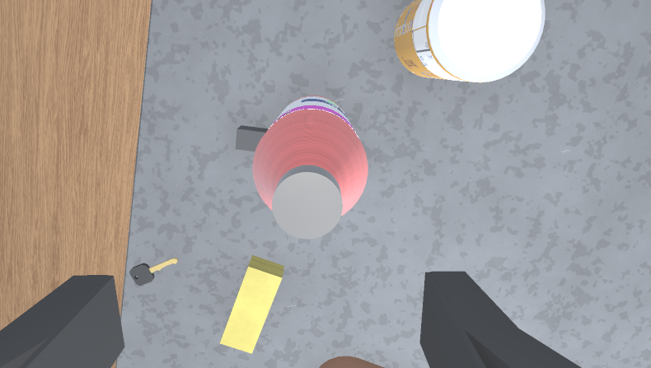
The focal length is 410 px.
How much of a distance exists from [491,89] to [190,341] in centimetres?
38.5

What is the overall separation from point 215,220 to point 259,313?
9.9cm

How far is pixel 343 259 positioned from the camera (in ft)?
1.337

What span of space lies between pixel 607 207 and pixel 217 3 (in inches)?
15.74

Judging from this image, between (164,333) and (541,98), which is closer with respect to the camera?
(541,98)

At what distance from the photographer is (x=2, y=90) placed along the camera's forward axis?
1119 millimetres

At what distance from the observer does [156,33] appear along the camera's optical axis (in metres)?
0.348

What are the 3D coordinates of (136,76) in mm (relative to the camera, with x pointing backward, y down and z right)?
(-1116, -290, -513)

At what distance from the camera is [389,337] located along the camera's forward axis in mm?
433

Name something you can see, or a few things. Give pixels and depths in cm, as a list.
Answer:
- can (469, 34): 23.7 cm
- block (249, 137): 35.1 cm
- key (147, 272): 40.4 cm
- bottle (310, 186): 17.2 cm

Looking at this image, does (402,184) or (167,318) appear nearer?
(402,184)

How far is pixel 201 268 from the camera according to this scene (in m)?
0.408

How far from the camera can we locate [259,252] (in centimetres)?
40.4

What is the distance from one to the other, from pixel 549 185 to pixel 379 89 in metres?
0.184

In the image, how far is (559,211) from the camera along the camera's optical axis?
0.397m

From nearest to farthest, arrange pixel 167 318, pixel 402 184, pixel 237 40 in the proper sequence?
pixel 237 40 < pixel 402 184 < pixel 167 318

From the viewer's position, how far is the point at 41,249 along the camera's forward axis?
4.098 feet

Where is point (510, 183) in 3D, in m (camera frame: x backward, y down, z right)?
(-0.389, -0.001, 0.172)
